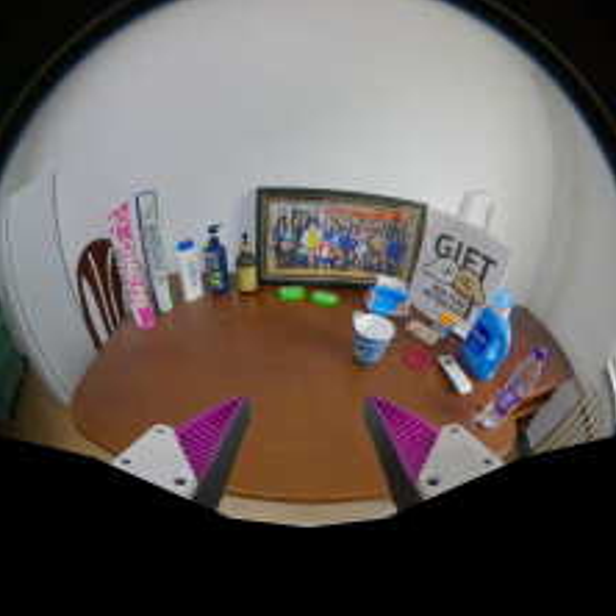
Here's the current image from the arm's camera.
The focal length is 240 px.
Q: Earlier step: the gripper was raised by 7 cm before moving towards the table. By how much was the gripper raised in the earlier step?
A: By 7 cm.
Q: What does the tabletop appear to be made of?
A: The tabletop appears to be made of wood.
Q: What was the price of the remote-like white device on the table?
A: The photo cannot show its price.
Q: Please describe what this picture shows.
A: A two-jawed gripper is positioned before a brown table that holds assorted bottles, boxes, a cup, a gift bag and a framed group photograph against a white wall.
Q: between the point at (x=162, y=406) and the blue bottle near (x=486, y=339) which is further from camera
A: My answer is the blue bottle near (x=486, y=339).
